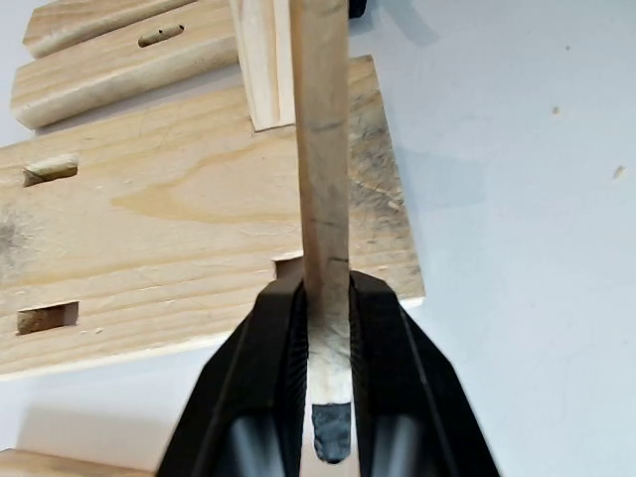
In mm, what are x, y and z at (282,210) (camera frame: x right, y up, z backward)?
(-21, 25, -149)

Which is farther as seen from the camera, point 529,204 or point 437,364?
point 529,204

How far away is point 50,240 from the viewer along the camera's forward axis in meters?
0.16

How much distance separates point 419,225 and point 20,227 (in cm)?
21.8

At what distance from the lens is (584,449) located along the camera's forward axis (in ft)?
0.44

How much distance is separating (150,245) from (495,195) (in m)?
0.18

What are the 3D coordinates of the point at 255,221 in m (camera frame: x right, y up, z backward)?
(-0.034, 0.020, -0.149)

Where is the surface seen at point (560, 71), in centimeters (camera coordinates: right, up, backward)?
(13.6, 10.9, -17.3)

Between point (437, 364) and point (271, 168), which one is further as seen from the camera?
point (271, 168)

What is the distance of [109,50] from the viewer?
0.19 m

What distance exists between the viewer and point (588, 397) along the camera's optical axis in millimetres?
139

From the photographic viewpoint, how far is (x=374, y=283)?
3.33 inches

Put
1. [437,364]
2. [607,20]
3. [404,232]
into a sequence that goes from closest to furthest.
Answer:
1. [437,364]
2. [404,232]
3. [607,20]

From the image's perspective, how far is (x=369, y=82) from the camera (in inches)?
6.28

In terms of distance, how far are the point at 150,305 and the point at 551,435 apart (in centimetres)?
19.7

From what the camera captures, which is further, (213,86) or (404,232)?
(213,86)

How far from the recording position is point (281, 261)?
145 millimetres

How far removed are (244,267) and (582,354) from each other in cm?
16.6

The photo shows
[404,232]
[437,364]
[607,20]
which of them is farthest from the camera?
[607,20]

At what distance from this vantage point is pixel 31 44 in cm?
19.5

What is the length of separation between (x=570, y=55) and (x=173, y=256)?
25.0 cm

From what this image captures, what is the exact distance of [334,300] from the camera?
3.27 inches

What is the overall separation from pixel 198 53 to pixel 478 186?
0.18m
